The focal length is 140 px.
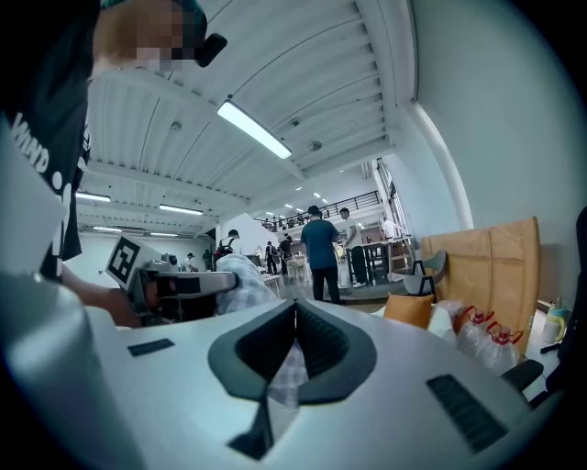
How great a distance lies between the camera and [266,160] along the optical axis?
2468 millimetres

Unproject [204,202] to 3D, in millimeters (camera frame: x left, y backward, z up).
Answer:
(2604, -3599, 858)

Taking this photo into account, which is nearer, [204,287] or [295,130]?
[204,287]

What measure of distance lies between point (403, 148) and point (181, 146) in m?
3.555

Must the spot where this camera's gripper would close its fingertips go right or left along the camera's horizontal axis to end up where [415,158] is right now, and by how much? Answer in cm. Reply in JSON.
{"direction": "right", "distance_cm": 170.0}

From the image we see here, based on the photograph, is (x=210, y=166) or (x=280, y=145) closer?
(x=280, y=145)

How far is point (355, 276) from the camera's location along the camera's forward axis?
2901 millimetres

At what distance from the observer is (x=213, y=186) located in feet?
9.751

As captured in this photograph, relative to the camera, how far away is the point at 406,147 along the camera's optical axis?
1.560 meters

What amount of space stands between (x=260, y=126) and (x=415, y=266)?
2684 millimetres

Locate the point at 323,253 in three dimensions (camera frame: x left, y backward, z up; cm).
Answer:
(-44.1, -206.1, -33.4)

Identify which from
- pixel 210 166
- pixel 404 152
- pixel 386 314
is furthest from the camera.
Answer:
pixel 210 166

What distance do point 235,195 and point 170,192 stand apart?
1.693m

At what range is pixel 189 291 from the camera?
14.7cm

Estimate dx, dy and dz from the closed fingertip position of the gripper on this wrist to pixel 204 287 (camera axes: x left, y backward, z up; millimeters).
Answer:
(114, -54, -22)

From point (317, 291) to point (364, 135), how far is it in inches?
111.54

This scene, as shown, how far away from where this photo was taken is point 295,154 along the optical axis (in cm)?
243.9

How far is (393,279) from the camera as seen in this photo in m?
2.234

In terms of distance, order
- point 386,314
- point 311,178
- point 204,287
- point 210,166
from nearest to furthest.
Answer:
1. point 204,287
2. point 386,314
3. point 210,166
4. point 311,178

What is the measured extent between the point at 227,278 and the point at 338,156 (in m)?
3.048

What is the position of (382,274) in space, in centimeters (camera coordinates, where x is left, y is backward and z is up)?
(-196.2, -272.9, -94.4)

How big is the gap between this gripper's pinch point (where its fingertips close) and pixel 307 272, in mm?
3859

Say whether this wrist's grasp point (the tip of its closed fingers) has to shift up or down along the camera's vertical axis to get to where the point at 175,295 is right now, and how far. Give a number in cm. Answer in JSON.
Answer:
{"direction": "down", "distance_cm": 2.8}

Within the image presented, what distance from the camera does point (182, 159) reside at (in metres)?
1.875

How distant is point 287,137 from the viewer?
1.988m

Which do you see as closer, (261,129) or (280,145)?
(261,129)

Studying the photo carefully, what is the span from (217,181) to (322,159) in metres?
2.351
